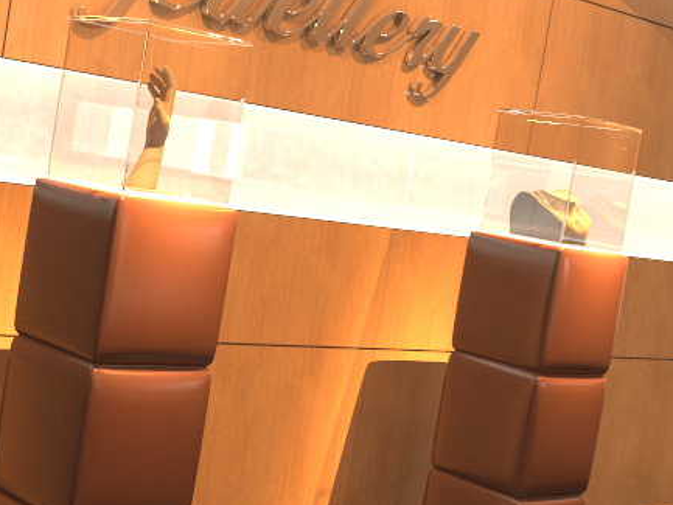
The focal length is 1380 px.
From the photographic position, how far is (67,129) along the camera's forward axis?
4.08 meters

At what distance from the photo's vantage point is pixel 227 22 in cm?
503

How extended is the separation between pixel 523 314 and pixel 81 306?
208 cm

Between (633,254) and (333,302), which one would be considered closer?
(333,302)

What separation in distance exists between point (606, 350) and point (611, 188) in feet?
2.11

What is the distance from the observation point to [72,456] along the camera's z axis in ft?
12.8

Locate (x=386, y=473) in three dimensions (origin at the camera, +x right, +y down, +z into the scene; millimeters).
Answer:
(211, 956, 6050)

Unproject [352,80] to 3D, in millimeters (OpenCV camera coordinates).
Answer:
(60, -689, 5523)

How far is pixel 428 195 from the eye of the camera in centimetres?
596

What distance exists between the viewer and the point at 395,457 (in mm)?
6078

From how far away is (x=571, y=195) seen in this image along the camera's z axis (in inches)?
210

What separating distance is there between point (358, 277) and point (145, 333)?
1893 millimetres

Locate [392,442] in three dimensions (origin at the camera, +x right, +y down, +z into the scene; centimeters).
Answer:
(24, 82, 604)

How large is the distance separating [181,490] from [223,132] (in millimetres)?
1084

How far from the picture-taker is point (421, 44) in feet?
18.7

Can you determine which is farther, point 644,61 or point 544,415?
point 644,61

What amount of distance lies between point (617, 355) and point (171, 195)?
3.74 metres

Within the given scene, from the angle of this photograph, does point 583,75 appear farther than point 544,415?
Yes

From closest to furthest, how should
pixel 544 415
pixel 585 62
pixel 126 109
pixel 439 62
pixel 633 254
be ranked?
pixel 126 109 → pixel 544 415 → pixel 439 62 → pixel 585 62 → pixel 633 254

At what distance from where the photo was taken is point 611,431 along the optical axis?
7.22 metres

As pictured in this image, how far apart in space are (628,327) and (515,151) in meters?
1.98

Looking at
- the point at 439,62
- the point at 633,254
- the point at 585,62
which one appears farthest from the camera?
the point at 633,254

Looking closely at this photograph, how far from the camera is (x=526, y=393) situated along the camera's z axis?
17.6 ft
